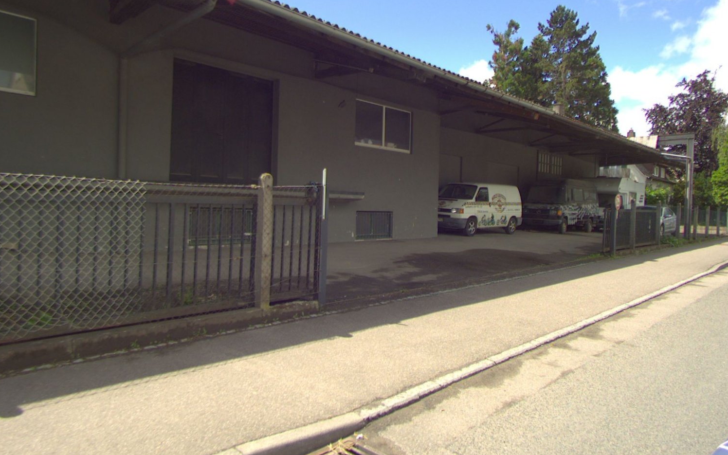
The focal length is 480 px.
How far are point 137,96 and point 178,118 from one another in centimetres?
100

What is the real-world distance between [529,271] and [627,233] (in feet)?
23.1

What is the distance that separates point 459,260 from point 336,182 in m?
4.06

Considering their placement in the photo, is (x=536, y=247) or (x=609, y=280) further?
(x=536, y=247)

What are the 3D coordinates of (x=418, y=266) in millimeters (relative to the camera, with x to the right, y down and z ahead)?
(1077, 755, 9692)

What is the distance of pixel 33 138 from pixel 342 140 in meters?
7.29

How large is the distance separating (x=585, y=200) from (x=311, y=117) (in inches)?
624

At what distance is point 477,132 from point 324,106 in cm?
1001

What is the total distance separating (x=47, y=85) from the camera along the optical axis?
8.10 m

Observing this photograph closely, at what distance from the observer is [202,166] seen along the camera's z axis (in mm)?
10528

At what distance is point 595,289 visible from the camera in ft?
29.3

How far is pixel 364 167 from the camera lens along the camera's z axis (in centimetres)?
1381

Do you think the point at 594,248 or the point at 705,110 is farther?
the point at 705,110

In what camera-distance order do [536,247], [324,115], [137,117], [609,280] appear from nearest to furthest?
[137,117]
[609,280]
[324,115]
[536,247]

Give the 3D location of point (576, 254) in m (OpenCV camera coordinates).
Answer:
(5.96, 0.71, 13.80)

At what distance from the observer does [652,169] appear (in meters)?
50.1

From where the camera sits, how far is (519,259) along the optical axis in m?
11.8

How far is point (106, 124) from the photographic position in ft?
29.0

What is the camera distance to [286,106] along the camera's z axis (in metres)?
11.8

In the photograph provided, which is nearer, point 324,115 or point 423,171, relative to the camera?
point 324,115

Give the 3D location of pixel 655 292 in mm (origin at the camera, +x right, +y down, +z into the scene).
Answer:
(5237, 1115, 8945)

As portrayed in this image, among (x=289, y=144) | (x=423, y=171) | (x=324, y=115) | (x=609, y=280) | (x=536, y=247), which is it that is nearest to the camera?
(x=609, y=280)

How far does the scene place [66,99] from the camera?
834 cm
